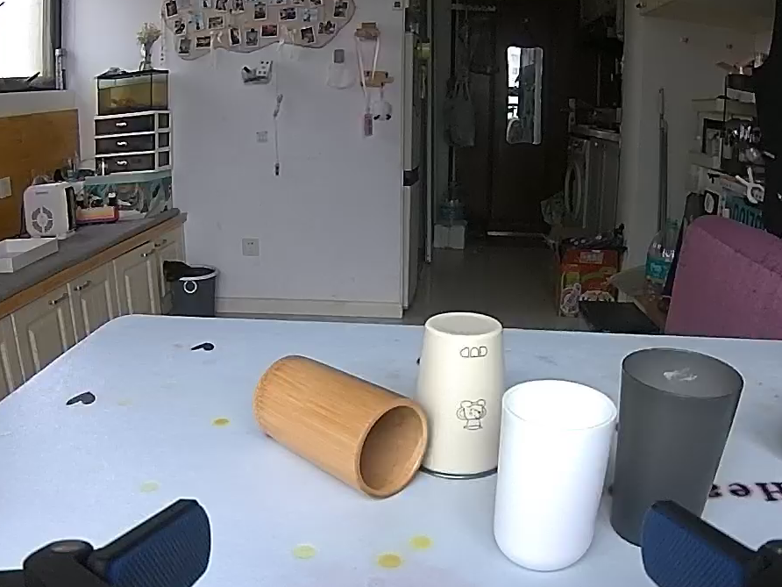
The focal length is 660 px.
- the white cup at (560, 515) measured length: 11 cm
- the bamboo cup at (361, 432) depth: 39 cm
- the bamboo cup at (361, 432) overall length: 13 cm
- 3D dist the white cup at (560, 515) to the bamboo cup at (361, 432): 13 cm
- the bamboo cup at (361, 432) width across: 6 cm
